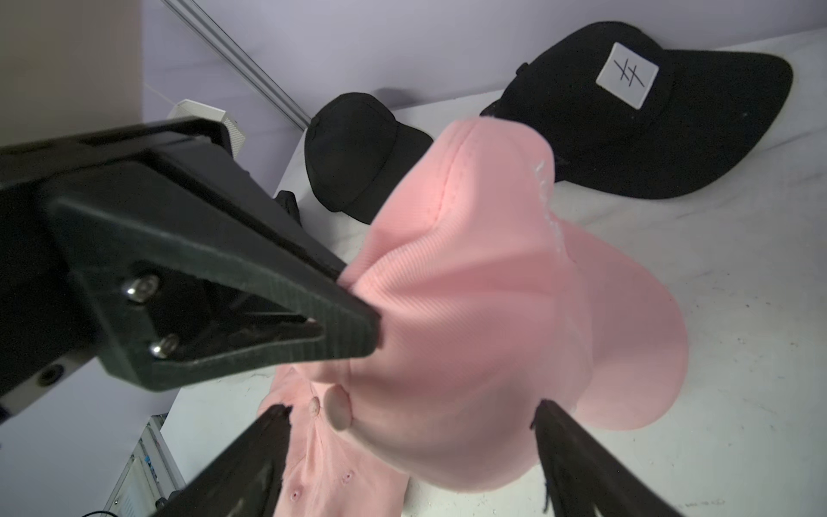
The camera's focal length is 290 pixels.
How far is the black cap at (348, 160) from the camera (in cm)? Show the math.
Physical size ≈ 18.9 cm
Edges: (318, 200), (388, 110)
Size in the image = √((388 − 318)² + (200 − 110)²) = 114 px
Distance from the camera = focal length × physical size ÷ size in the image = 290 × 18.9 ÷ 114 = 48.1 cm
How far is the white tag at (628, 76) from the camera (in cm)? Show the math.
Physical size ≈ 5.0 cm
Edges: (605, 63), (649, 89)
Size in the image = √((649 − 605)² + (89 − 63)²) = 51 px
Distance from the camera = focal length × physical size ÷ size in the image = 290 × 5.0 ÷ 51 = 28.4 cm
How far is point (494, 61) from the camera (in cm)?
43.9
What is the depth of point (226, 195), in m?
0.09
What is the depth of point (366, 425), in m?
0.09
